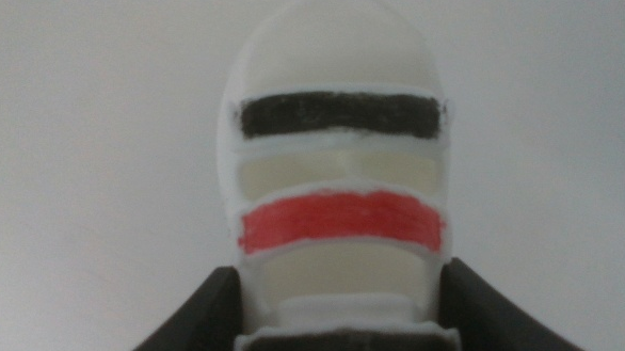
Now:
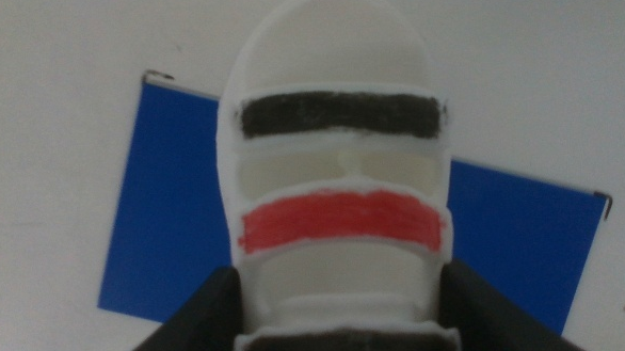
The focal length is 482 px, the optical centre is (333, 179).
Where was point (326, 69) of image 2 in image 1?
moved
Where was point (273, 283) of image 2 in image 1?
moved
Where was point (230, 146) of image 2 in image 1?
moved
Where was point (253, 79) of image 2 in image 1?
moved
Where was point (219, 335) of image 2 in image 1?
on the gripper
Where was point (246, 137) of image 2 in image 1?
moved
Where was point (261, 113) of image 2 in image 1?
moved
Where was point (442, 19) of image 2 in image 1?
out of view
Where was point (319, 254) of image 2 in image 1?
moved
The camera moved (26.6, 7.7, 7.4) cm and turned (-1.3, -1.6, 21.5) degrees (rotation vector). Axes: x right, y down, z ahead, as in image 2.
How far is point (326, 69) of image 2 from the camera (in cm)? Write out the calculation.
Match in image 1: it moved, so can't triangulate
Depth: about 10.6 cm
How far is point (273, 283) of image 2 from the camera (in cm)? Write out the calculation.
Match in image 1: it moved, so can't triangulate
Depth: about 10.0 cm
